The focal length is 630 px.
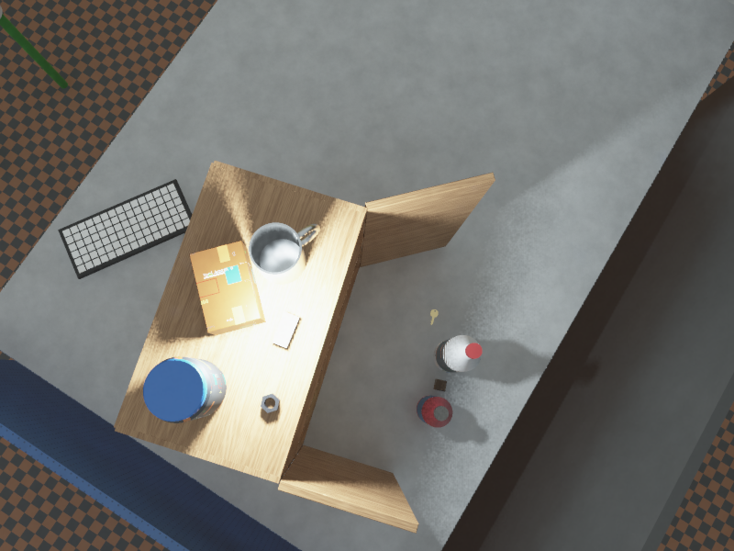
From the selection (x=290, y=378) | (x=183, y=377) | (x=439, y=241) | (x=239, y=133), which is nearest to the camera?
(x=183, y=377)

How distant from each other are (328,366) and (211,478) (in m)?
0.364

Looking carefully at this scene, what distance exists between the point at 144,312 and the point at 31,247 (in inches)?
34.68

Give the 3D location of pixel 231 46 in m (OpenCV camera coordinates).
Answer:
(-0.344, -0.582, 1.615)

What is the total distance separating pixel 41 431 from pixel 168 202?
0.582m

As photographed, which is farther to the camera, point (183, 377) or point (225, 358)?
point (225, 358)

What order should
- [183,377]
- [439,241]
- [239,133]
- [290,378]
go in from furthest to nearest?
[239,133], [439,241], [290,378], [183,377]

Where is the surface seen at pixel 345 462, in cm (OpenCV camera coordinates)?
(-4.7, 40.7, 138.3)

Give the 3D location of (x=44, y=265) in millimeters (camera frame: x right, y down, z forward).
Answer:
(-767, -23, 1509)

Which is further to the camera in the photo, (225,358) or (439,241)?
(439,241)

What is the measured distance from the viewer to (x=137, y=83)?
222.8 centimetres

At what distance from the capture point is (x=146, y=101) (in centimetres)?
158.4

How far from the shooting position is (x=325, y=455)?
4.596 ft

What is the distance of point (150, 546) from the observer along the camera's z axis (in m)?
1.983

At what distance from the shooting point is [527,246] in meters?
1.556

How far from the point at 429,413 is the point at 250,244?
626 millimetres

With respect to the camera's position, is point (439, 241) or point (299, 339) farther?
point (439, 241)

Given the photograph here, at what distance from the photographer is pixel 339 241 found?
3.302ft

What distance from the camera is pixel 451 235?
56.03 inches

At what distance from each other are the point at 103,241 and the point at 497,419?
3.351 feet

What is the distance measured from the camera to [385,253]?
56.20 inches

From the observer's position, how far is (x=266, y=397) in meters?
0.950

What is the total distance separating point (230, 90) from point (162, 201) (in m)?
0.331
